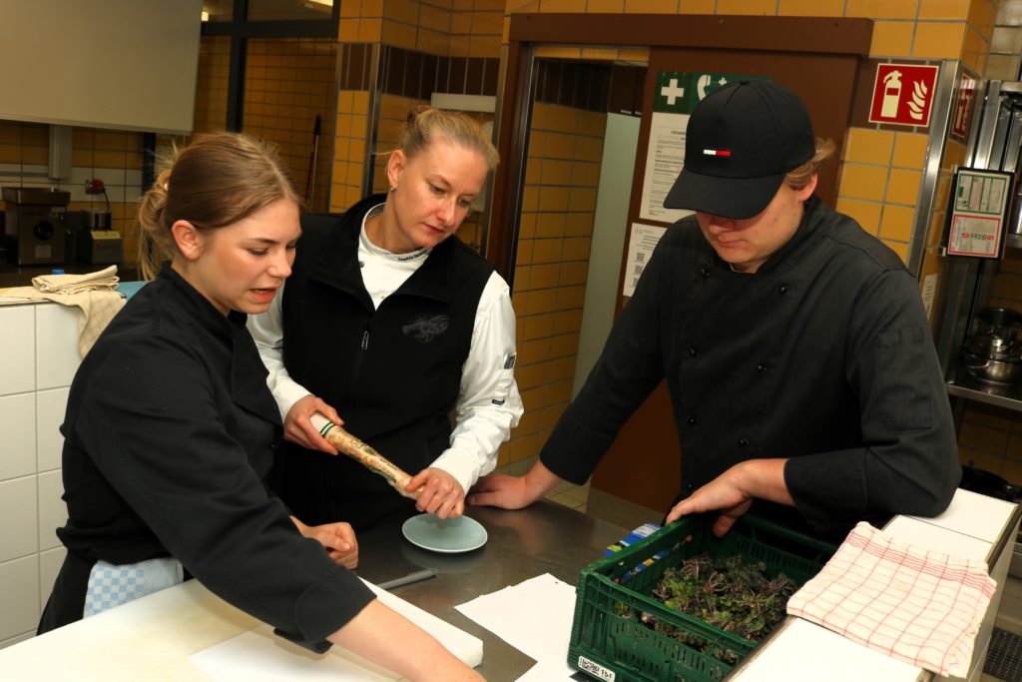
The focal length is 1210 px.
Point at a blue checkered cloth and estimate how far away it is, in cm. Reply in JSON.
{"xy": [128, 582], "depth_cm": 198.7}
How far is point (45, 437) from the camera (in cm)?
320.9
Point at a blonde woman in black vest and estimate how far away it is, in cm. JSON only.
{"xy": [396, 337], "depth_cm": 252.6}
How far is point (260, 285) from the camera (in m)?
2.019
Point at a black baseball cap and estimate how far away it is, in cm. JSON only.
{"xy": [741, 150], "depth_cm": 211.3}
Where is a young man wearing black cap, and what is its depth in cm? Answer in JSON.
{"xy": [767, 341], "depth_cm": 231.5}
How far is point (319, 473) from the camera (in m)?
2.615
